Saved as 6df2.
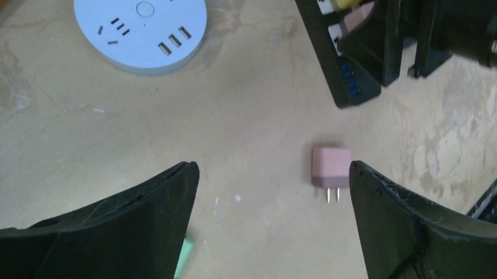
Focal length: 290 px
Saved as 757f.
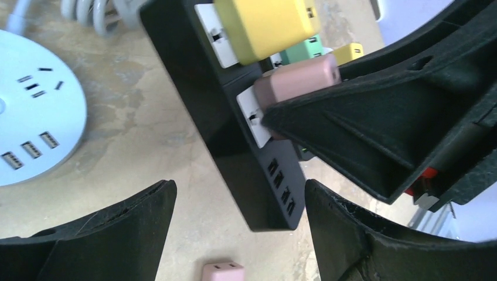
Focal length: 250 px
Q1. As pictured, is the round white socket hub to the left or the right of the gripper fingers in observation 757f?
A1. left

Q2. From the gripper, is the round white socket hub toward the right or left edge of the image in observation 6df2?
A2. left

